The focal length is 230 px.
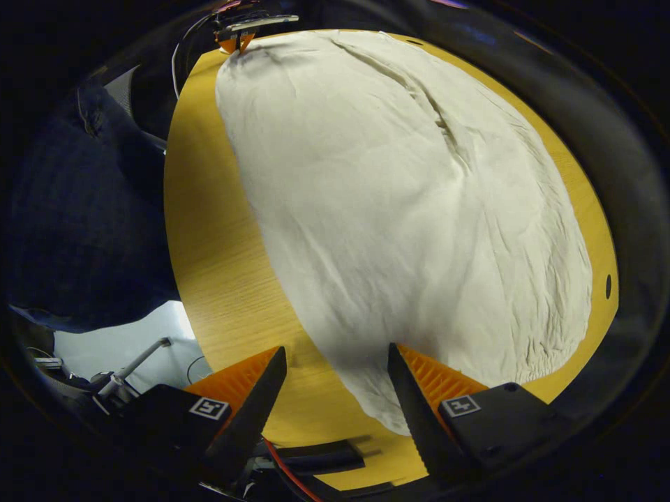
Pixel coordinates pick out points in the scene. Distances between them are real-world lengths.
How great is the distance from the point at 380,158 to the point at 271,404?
7.91 inches

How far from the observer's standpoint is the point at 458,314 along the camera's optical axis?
12.8 centimetres

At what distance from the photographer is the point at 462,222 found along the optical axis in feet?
0.466

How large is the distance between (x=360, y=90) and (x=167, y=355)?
132.6cm

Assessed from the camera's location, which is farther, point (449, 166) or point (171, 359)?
point (171, 359)

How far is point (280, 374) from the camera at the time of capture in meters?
0.113

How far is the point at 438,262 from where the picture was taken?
5.37 inches

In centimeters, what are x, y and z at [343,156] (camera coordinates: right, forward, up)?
(0.6, 15.4, 8.1)

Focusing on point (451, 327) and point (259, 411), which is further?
point (451, 327)

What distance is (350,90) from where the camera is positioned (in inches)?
6.84

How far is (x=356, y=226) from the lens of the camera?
142 mm

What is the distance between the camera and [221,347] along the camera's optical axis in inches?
4.87

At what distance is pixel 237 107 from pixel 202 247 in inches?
6.77

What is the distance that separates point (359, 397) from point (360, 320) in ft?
0.211

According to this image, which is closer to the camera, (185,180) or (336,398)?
(336,398)

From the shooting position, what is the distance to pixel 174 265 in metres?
0.136

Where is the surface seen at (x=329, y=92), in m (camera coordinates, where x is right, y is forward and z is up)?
(-0.007, 0.173, 0.185)

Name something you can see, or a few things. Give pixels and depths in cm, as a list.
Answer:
- table (218,265): 13.6 cm
